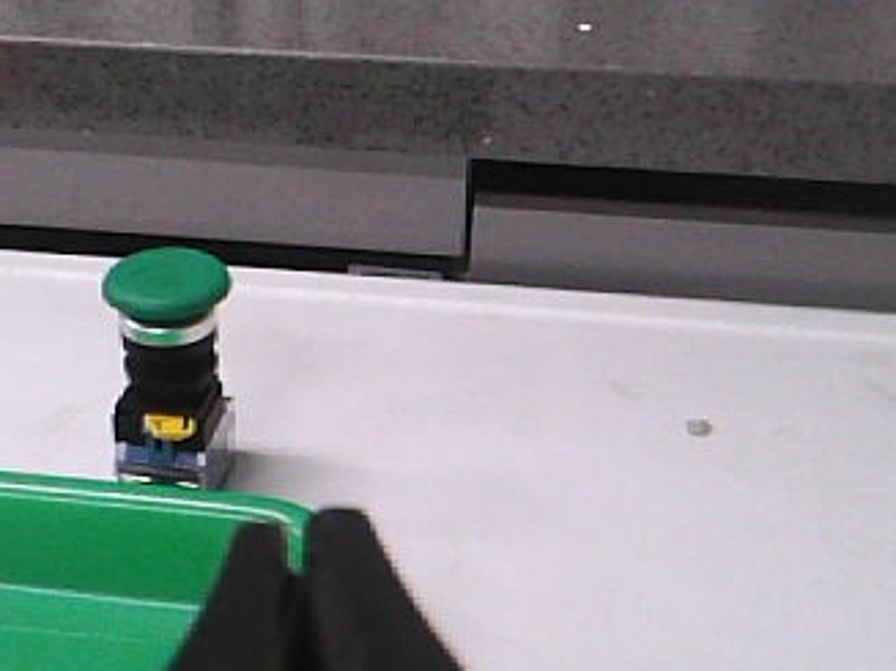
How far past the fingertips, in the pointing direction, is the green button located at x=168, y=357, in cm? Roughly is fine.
26
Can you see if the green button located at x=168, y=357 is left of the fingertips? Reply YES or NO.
YES
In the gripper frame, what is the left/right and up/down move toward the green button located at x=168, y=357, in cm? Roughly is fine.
left 4 / down 10
